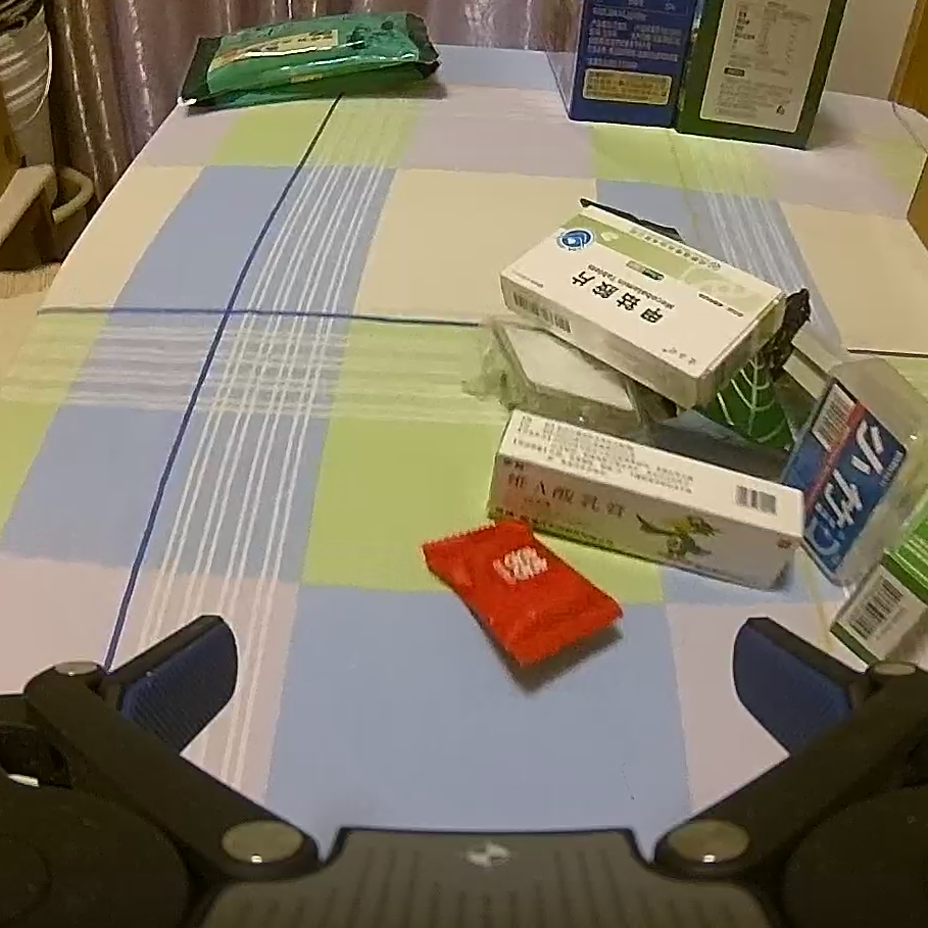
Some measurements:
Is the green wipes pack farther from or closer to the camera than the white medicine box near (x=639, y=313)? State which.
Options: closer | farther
farther
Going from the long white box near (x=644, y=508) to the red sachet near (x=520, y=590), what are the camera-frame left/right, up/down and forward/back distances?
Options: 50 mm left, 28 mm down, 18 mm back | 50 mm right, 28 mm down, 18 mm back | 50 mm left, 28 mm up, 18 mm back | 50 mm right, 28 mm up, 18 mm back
50 mm left, 28 mm down, 18 mm back
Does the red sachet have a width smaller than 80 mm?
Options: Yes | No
Yes
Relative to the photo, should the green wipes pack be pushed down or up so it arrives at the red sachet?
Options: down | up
down
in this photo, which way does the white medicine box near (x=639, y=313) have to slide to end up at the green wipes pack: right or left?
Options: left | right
left
